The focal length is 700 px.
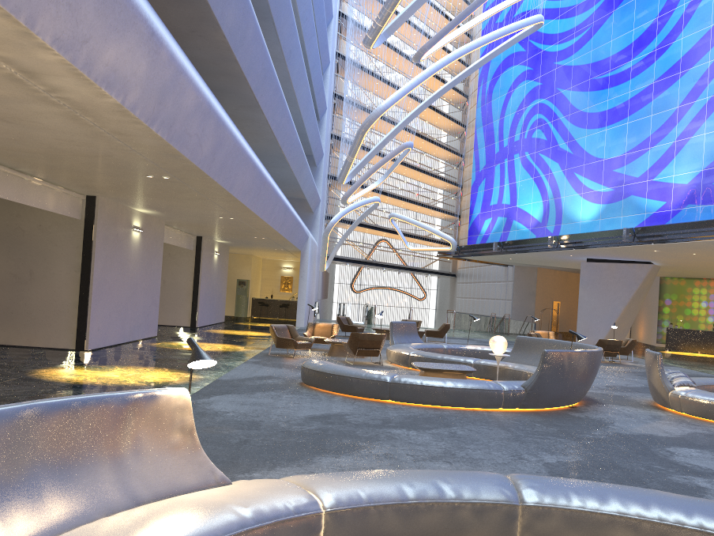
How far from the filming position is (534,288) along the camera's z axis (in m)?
46.0

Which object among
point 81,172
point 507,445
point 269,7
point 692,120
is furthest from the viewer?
point 692,120

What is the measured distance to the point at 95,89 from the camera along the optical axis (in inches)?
272

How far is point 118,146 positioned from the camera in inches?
384

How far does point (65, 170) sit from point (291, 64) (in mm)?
11442

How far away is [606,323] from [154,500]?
31.0m

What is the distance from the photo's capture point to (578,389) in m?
11.4

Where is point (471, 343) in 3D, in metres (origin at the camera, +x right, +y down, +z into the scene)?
(4.55, 3.01, 27.75)

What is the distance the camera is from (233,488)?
13.8 ft

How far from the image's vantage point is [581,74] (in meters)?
31.8

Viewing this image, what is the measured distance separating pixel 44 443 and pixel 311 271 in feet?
102

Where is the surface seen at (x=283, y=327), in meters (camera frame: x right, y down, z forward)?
(-1.84, 1.51, 17.70)

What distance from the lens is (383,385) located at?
10.8 meters

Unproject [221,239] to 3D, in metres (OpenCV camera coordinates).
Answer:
(-5.38, -1.11, 28.03)

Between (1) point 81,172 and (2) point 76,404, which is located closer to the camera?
(2) point 76,404

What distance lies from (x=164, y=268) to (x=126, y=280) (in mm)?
8674

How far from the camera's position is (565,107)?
108ft

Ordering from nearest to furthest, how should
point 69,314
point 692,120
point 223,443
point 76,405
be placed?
point 76,405, point 223,443, point 69,314, point 692,120

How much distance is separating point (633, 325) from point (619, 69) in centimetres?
1818

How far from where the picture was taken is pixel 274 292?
43.2 m

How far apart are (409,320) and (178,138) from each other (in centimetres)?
2010

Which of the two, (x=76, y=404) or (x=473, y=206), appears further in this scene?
(x=473, y=206)

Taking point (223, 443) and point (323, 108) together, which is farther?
point (323, 108)
